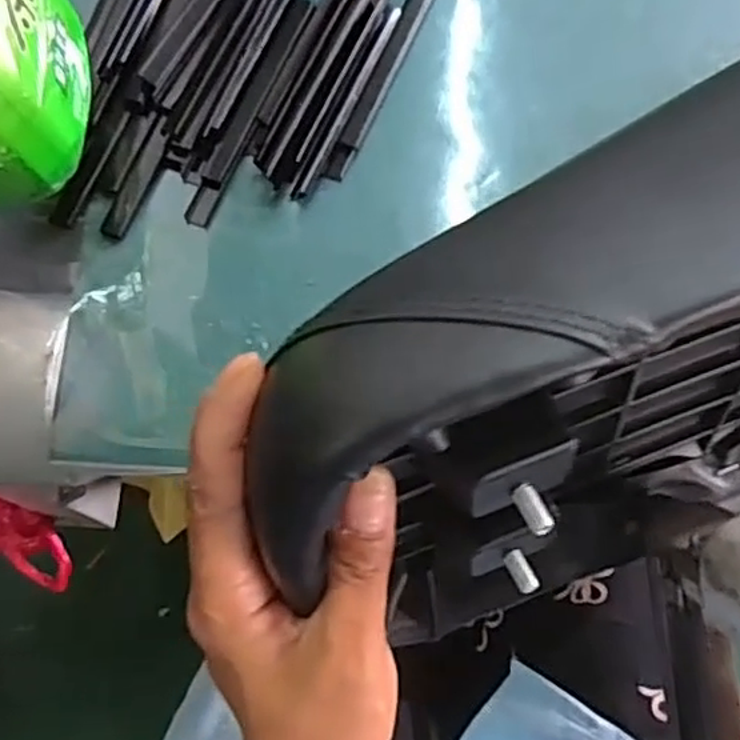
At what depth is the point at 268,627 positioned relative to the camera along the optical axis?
0.732 feet

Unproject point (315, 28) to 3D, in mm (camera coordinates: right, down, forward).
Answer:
(-28, -170, 394)

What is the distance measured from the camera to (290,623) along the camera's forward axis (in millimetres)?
225

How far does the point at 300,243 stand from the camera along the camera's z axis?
0.368 meters

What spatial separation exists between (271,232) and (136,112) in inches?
3.53

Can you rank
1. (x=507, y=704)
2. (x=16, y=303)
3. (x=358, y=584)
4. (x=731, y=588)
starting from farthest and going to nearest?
(x=507, y=704) → (x=16, y=303) → (x=731, y=588) → (x=358, y=584)

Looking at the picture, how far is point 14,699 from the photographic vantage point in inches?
39.47

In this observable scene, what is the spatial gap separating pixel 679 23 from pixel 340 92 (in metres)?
0.168

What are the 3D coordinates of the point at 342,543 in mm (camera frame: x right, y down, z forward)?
(-8, 47, 212)

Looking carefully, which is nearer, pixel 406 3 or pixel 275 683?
pixel 275 683

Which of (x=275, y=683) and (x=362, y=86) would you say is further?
(x=362, y=86)

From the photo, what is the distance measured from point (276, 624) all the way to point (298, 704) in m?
0.022

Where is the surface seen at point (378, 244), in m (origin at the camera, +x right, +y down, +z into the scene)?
(0.003, -0.058, 0.369)

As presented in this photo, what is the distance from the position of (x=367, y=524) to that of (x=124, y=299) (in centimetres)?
18.8

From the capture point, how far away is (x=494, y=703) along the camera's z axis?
1.507 ft

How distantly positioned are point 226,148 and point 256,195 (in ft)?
0.091

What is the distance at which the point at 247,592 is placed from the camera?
0.728ft

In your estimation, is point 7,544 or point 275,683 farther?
point 7,544

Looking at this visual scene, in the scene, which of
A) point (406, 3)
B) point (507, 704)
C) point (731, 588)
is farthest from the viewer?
point (507, 704)

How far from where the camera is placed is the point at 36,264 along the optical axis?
0.368 m

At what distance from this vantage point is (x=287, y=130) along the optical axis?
37.4 centimetres

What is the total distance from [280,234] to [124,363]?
9.3 centimetres

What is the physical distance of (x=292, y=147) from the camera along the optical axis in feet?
1.213
